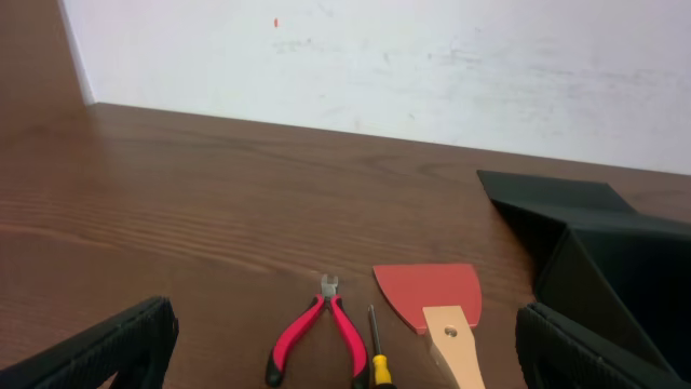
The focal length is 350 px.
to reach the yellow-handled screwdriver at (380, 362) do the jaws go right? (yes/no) Yes.
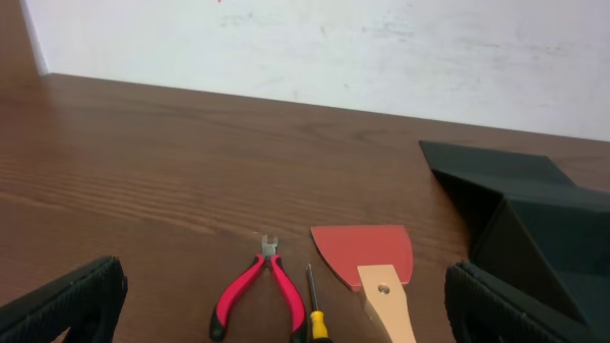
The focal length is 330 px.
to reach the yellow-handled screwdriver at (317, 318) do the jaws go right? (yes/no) Yes.
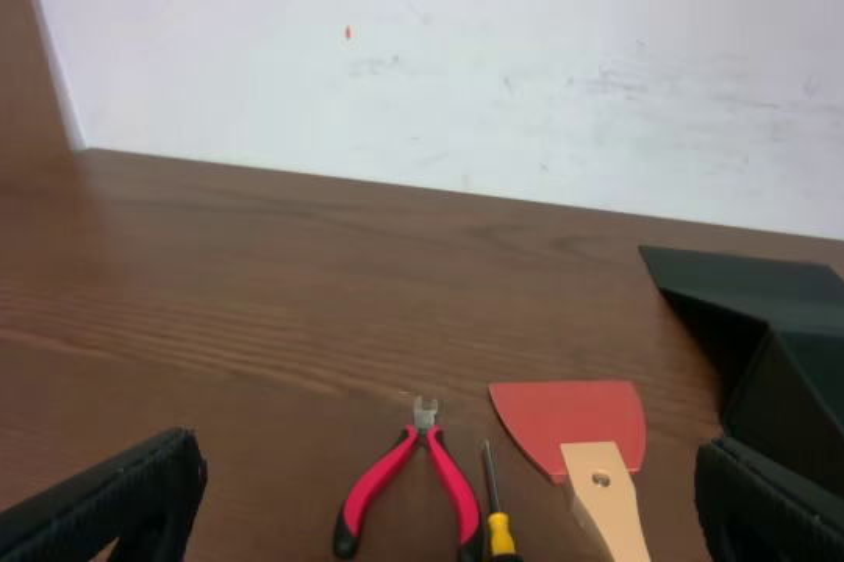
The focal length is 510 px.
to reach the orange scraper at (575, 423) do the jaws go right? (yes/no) Yes.
